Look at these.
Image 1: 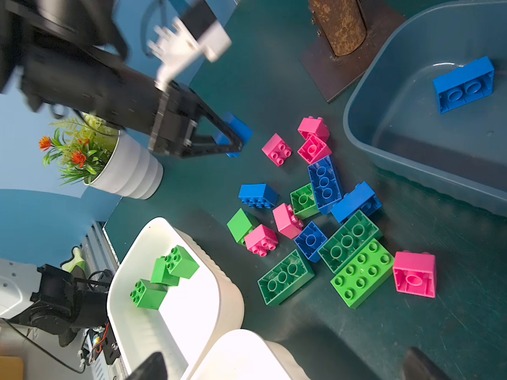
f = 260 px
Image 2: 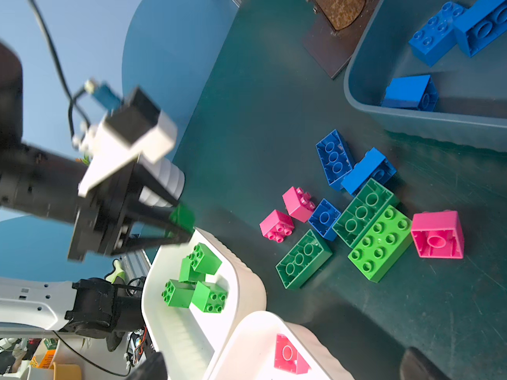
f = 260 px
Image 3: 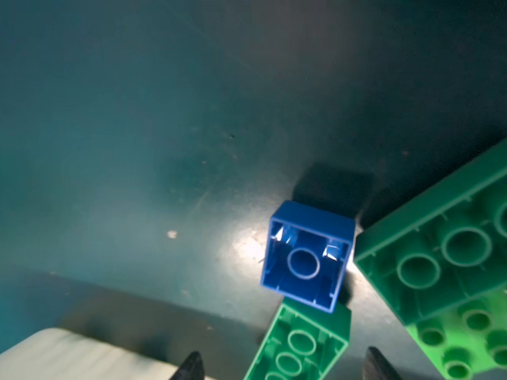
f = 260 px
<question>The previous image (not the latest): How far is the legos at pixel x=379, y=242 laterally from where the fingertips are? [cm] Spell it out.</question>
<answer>Right: ten centimetres.</answer>
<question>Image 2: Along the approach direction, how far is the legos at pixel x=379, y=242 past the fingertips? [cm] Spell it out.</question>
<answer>Fourteen centimetres.</answer>
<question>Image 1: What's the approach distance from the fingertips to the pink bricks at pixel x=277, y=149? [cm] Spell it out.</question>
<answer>Thirty-three centimetres.</answer>
